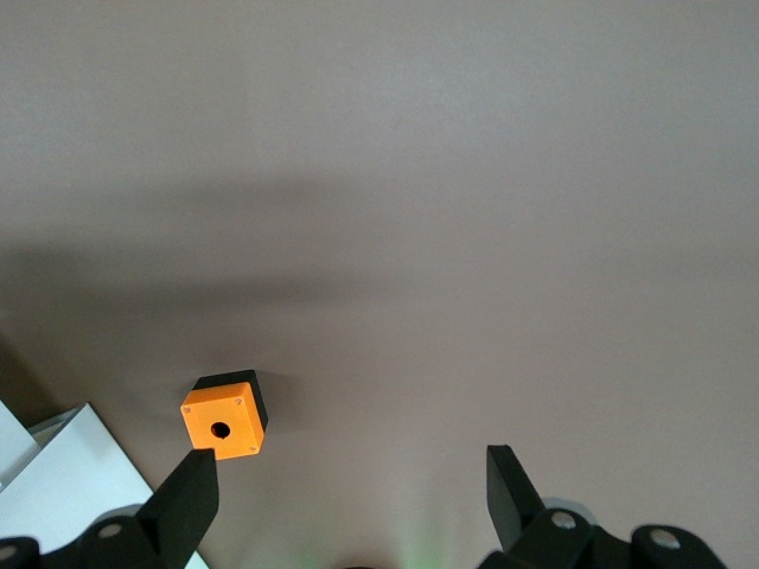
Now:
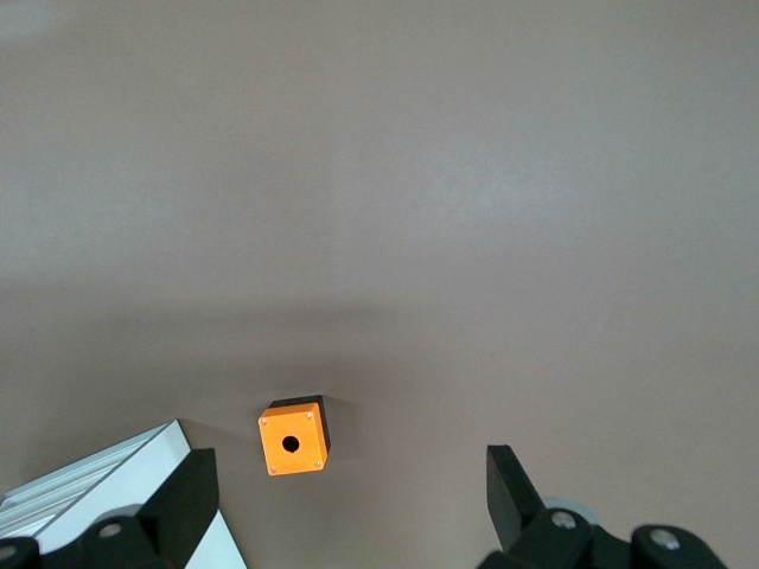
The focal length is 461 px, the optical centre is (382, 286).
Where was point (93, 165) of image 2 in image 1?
out of view
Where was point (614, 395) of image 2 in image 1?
[570, 357]
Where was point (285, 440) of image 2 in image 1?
[213, 426]
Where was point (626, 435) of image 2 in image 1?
[578, 395]
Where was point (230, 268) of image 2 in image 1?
[128, 229]
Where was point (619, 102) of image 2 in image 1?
[604, 20]
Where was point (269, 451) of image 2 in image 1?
[197, 438]
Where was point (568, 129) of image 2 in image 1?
[541, 55]
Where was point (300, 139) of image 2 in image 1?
[202, 61]
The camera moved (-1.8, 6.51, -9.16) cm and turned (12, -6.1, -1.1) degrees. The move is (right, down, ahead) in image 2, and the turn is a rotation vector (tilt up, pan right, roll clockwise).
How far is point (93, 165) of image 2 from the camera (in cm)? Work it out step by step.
In image 1: out of view, so can't triangulate
Estimated depth ~ 61.5 cm
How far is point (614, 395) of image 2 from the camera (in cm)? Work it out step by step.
In image 1: (570, 357)
Lens distortion: small
Corrected for the turn = (570, 357) rotated by (-12, 6.1, 1.1) degrees = (641, 472)
Shift in y = 472 - 395 = 77 px
Pixels from centre = 472 - 286 = 186 px
Depth = (focal length * move down - pixels from centre * move ahead) / shift = (461 * 6.51 - 186 * (-9.16)) / 77 = (3001.11 - (-1703.76)) / 77 = 4704.87 / 77 = 61.1 cm
